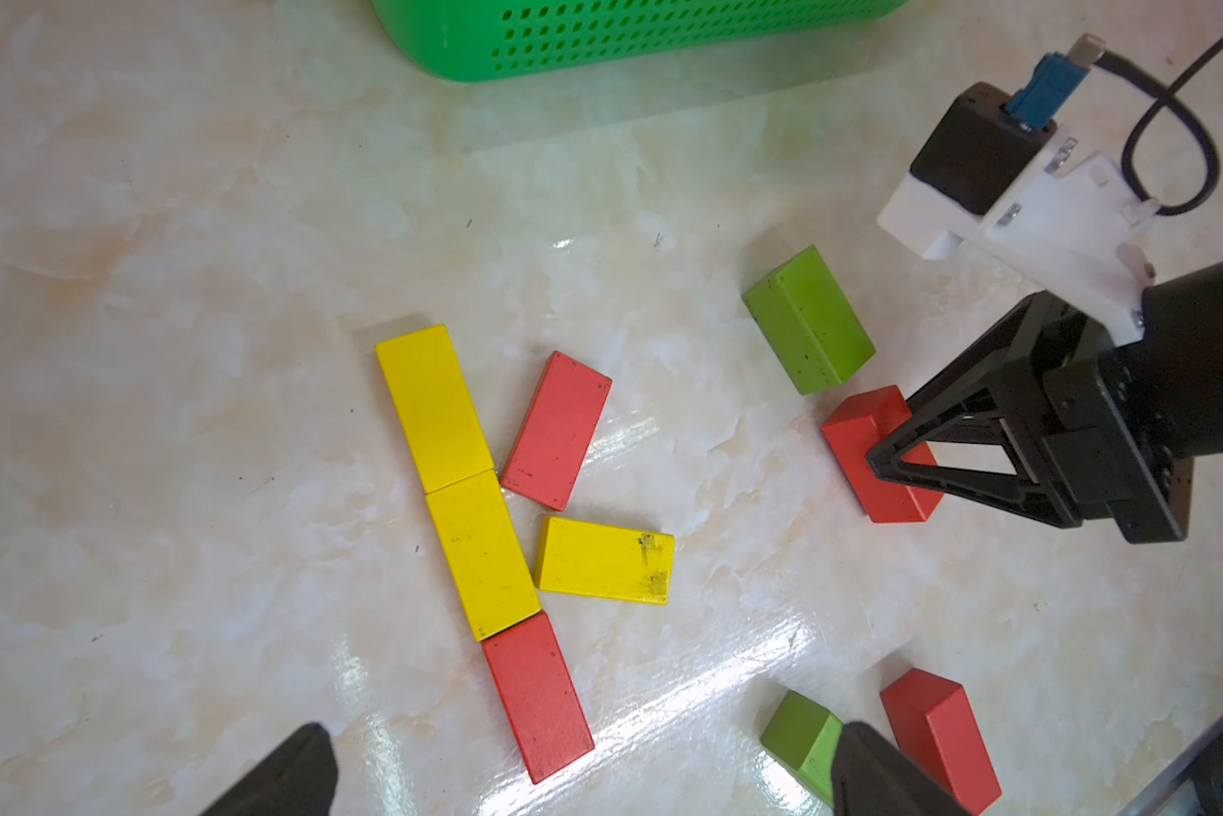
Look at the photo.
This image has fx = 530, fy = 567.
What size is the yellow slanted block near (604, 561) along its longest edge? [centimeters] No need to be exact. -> 6 cm
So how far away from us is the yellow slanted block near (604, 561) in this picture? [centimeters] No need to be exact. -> 23 cm
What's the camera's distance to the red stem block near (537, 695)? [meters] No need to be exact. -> 0.22 m
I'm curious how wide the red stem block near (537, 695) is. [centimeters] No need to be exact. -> 3 cm
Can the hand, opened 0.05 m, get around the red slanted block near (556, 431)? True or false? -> true
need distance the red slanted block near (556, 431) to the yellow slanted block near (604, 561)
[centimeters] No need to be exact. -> 6 cm
